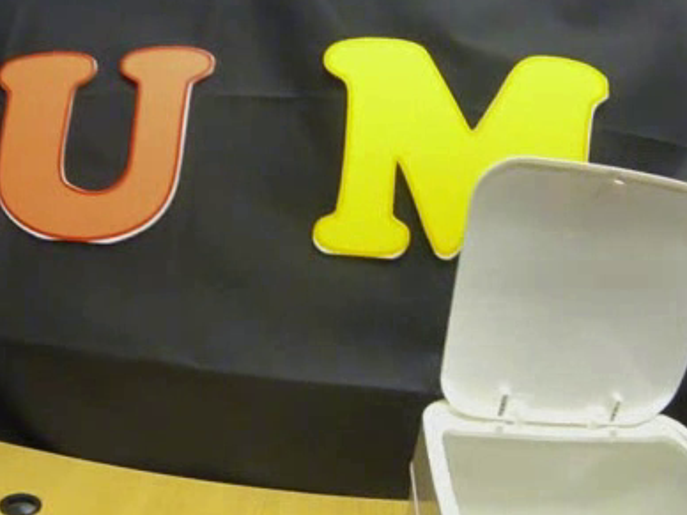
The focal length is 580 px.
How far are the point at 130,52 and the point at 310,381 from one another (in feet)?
1.646

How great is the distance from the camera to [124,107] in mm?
614

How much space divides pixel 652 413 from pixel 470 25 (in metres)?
0.522

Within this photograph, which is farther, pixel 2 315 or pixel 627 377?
pixel 2 315

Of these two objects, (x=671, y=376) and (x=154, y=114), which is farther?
(x=154, y=114)

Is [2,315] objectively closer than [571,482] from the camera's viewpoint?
No

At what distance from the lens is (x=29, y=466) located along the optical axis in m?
0.579

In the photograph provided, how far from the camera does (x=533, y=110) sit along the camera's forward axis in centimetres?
61.5

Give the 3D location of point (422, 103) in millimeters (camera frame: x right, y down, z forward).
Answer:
(92, -198, 617)

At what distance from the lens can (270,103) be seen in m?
0.618

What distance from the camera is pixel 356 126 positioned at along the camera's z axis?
2.029ft

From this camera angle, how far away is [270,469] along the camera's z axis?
2.101ft

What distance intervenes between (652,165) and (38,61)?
0.760 m

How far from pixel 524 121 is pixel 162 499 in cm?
64.8

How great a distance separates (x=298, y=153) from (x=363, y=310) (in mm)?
211

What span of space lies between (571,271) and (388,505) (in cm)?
45.4

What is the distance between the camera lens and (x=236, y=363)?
623mm

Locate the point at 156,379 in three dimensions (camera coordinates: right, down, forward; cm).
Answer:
(-21.7, 16.1, 62.2)

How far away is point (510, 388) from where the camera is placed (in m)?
0.360

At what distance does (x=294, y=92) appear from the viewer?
0.619 metres

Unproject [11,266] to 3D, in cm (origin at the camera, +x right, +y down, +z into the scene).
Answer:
(-39.9, 0.5, 60.2)
